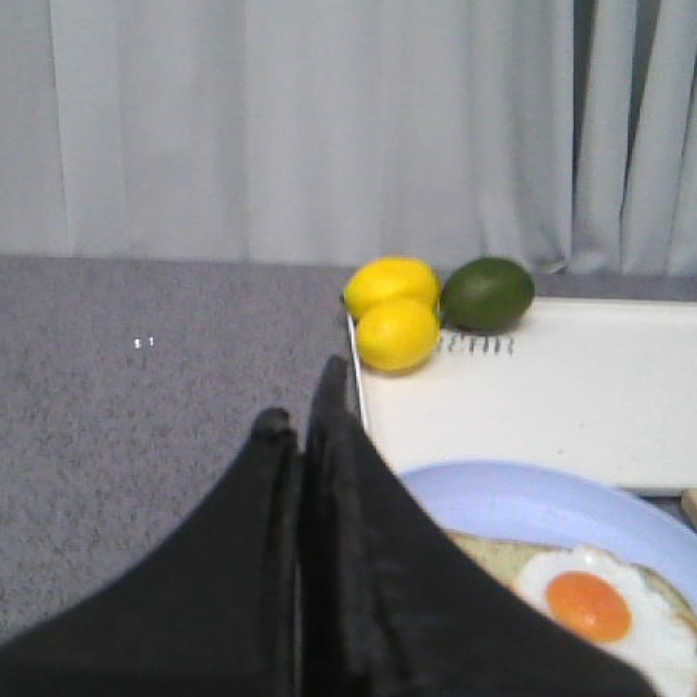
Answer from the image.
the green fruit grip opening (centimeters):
7.7
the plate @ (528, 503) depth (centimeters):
45.3
